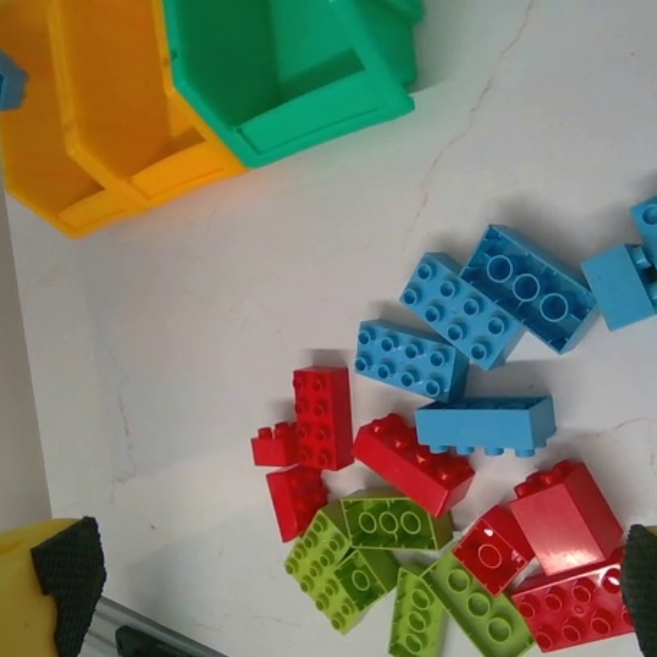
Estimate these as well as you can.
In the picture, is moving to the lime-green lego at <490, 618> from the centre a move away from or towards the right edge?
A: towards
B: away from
A

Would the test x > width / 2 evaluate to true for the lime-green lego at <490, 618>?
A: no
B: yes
B

